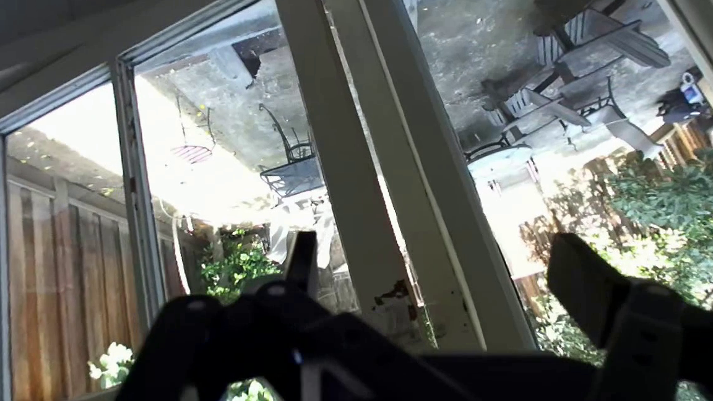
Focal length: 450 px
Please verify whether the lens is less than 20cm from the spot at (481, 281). no
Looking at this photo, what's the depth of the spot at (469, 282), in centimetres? Somewhere near 47.8cm.
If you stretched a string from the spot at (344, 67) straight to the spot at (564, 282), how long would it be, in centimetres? Just about 53.1cm.
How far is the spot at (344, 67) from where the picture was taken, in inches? Its depth is about 24.9in.
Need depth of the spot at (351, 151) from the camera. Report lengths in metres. Approximately 0.583m.
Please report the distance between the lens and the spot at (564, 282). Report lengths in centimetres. Roughly 15.3cm from the viewpoint.
